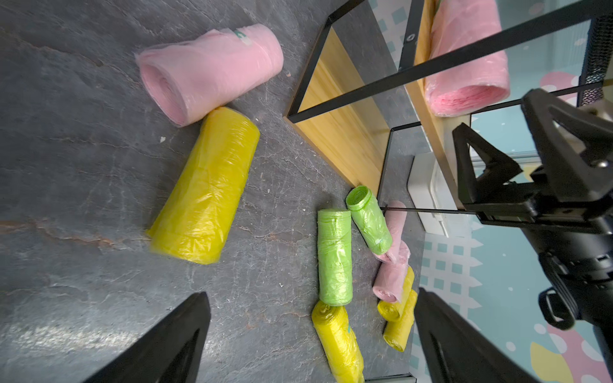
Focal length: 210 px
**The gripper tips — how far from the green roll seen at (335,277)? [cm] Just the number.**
23.8

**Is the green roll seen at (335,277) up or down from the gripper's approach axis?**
down

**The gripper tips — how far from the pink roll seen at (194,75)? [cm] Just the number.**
18.3

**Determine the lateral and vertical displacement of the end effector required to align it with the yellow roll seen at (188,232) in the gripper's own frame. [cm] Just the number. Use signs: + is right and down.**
-9.7, 2.1

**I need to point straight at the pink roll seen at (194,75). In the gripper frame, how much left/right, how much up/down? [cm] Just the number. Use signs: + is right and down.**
-9.3, -8.5

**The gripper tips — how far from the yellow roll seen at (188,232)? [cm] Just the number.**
12.5

